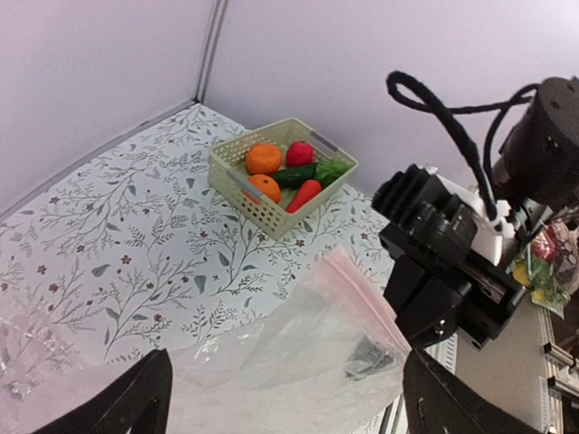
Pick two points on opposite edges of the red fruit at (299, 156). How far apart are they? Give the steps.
Actual size ≈ 5.5 cm
Endpoints: (299, 142), (299, 165)
Size in pixels = 165 − 142 = 23 px
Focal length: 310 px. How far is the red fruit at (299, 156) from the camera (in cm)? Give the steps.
Depth = focal length × actual size ÷ size in pixels = 310 × 5.5 ÷ 23 = 74.1 cm
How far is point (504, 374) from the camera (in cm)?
50.4
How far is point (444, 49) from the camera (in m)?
0.550
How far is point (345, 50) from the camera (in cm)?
64.6
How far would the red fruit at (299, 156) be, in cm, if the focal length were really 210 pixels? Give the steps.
Depth = focal length × actual size ÷ size in pixels = 210 × 5.5 ÷ 23 = 50.2 cm
